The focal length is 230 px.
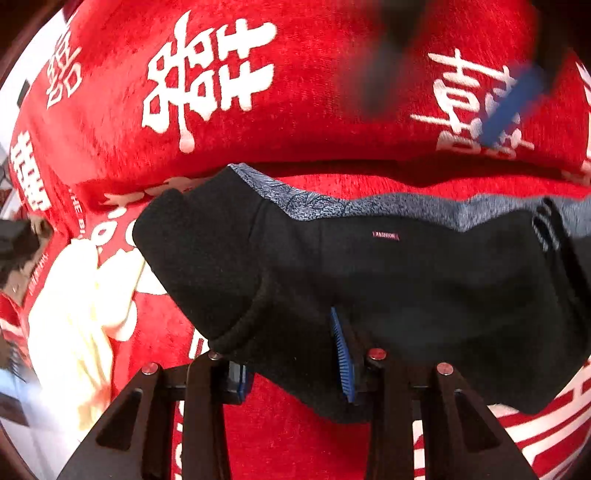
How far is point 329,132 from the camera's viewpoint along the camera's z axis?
0.226m

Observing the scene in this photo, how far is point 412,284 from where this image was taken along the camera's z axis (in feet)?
0.541

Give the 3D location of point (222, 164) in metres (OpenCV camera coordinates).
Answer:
(-0.101, -0.117, 0.282)

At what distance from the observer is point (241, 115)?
220mm

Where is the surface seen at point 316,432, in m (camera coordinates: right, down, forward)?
(0.014, 0.131, 0.127)

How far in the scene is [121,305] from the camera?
21.5cm

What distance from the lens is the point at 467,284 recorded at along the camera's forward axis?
15.6 centimetres

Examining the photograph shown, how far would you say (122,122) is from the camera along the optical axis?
9.04 inches

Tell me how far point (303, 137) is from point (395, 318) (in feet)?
0.679

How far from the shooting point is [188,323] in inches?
7.60

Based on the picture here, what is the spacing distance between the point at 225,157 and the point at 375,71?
0.208 metres

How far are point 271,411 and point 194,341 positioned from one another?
0.308ft

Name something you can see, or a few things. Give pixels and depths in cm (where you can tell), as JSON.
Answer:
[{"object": "cream garment", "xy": [85, 314]}, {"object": "grey waistband", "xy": [399, 209], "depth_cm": 20.6}]

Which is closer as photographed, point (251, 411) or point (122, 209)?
point (251, 411)

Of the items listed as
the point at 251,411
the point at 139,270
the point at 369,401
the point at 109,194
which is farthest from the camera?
the point at 109,194

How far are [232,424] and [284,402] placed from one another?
0.048 metres

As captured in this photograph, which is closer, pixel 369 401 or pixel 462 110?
pixel 369 401

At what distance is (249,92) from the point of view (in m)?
0.203
